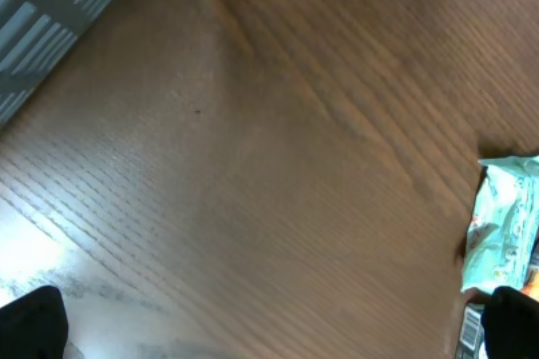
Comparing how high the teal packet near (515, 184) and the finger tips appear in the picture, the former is higher.
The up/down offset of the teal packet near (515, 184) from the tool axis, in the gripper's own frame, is 9.0cm down.
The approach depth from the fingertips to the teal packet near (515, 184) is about 21.7cm.
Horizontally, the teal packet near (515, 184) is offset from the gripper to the right.
